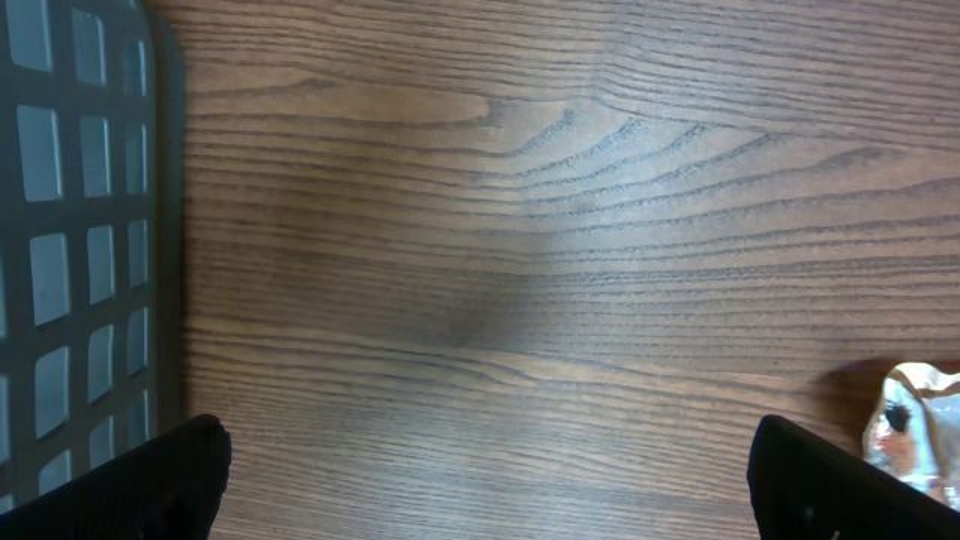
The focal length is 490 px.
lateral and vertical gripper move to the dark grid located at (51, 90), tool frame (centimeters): left by 12 / up by 6
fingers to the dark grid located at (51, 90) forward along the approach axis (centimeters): 8
